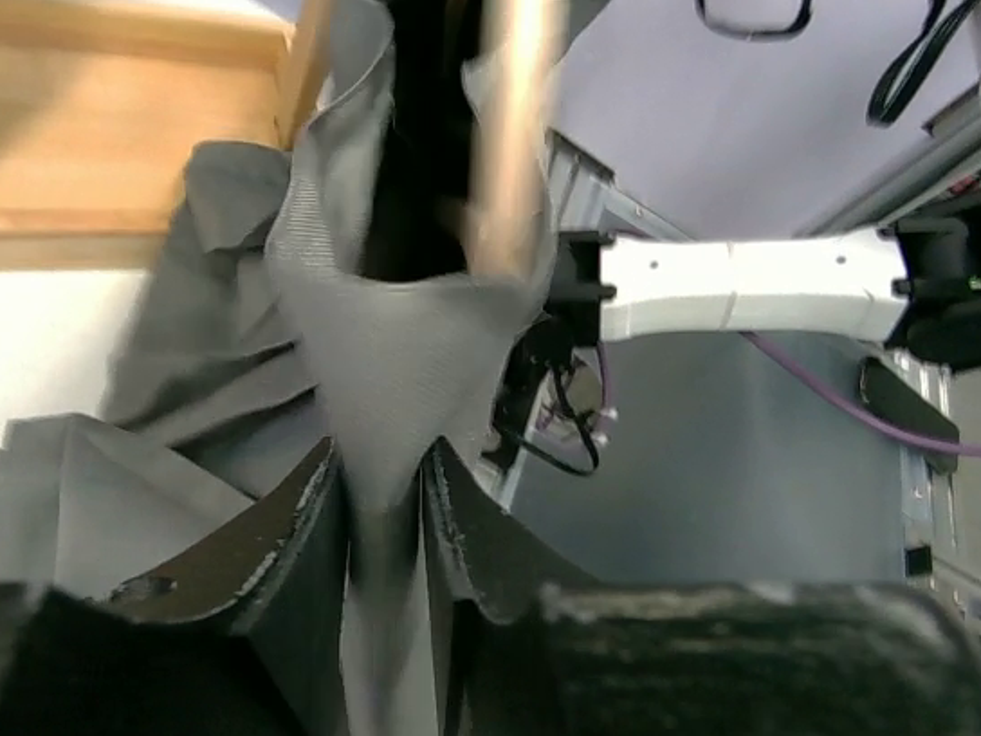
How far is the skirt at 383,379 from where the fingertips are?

3.2cm

